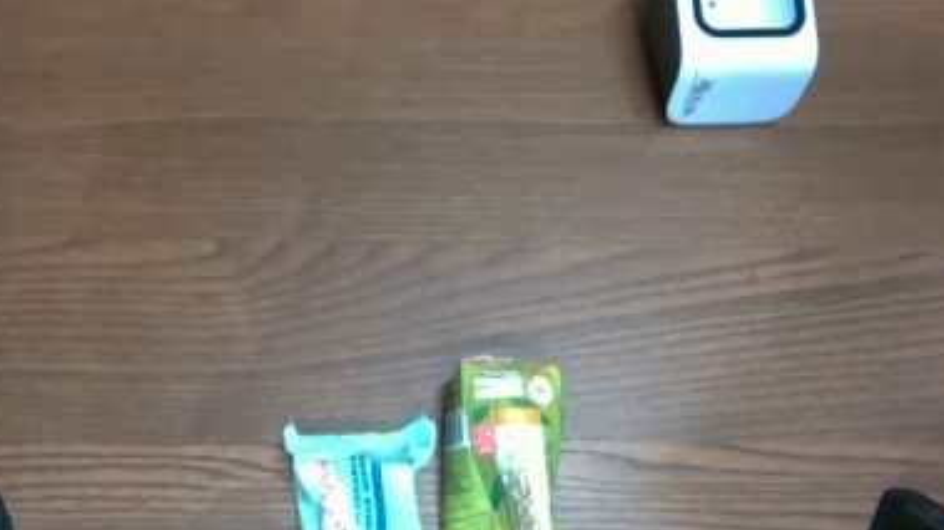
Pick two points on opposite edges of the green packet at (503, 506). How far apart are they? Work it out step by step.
Actual span: about 5.2 cm
Opposite edges: (445, 508), (552, 506)
Apparent span = sqrt((552 - 445)^2 + (508 - 506)^2) = 107 px
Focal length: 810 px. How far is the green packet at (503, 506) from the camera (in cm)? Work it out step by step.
Depth = focal length * actual span / apparent span = 810 * 5.2 / 107 = 39.4 cm
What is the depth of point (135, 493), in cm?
41.2
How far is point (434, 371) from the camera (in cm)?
45.1
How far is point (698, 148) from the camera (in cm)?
52.8
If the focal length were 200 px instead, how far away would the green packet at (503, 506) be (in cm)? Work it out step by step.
Depth = focal length * actual span / apparent span = 200 * 5.2 / 107 = 9.7 cm
